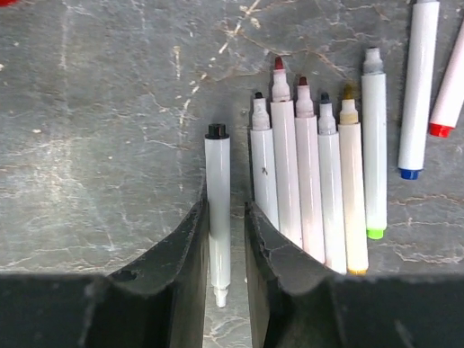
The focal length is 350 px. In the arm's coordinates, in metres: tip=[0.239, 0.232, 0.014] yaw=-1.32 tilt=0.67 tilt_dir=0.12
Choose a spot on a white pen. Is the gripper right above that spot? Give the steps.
White pen: at (425, 10)
Where the gripper would land: (226, 213)
Gap right in the image ≈ 0.076 m
Gap up in the image ≈ 0.082 m
Image right, in the arm's axes = (cos(yaw), sin(yaw)) = (cos(-1.32), sin(-1.32)) = (0.248, -0.969)
Image up, in the arm's axes = (-sin(yaw), cos(yaw)) = (0.969, 0.248)
Move = gap right × image right + gap up × image up = 0.076 × (0.248, -0.969) + 0.082 × (0.969, 0.248) = (0.098, -0.053) m
Target = tip + move = (0.239, 0.232) + (0.098, -0.053) = (0.337, 0.179) m
Length of the move = √(0.098² + (-0.053)²) = 0.111 m
Lined up (within 0.02 m)? 0.111 ≥ 0.02, so no
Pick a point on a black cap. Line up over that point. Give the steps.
Black cap: at (216, 132)
Where the gripper would land: (226, 213)
Gap right in the image ≈ -0.004 m
Gap up in the image ≈ 0.035 m
Image right, in the arm's axes = (cos(yaw), sin(yaw)) = (cos(-1.32), sin(-1.32)) = (0.248, -0.969)
Image up, in the arm's axes = (-sin(yaw), cos(yaw)) = (0.969, 0.248)
Move = gap right × image right + gap up × image up = -0.004 × (0.248, -0.969) + 0.035 × (0.969, 0.248) = (0.033, 0.013) m
Target = tip + move = (0.239, 0.232) + (0.033, 0.013) = (0.272, 0.245) m
Length of the move = √(0.033² + 0.013²) = 0.035 m
Lined up before the move (within 0.02 m)? 0.035 ≥ 0.02, so no
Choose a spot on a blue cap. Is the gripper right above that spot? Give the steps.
Blue cap: at (409, 174)
Where the gripper would land: (226, 213)
Gap right in the image ≈ 0.079 m
Gap up in the image ≈ 0.016 m
Image right, in the arm's axes = (cos(yaw), sin(yaw)) = (cos(-1.32), sin(-1.32)) = (0.248, -0.969)
Image up, in the arm's axes = (-sin(yaw), cos(yaw)) = (0.969, 0.248)
Move = gap right × image right + gap up × image up = 0.079 × (0.248, -0.969) + 0.016 × (0.969, 0.248) = (0.035, -0.073) m
Target = tip + move = (0.239, 0.232) + (0.035, -0.073) = (0.274, 0.159) m
Length of the move = √(0.035² + (-0.073)²) = 0.081 m
Lined up (within 0.02 m)? 0.081 ≥ 0.02, so no
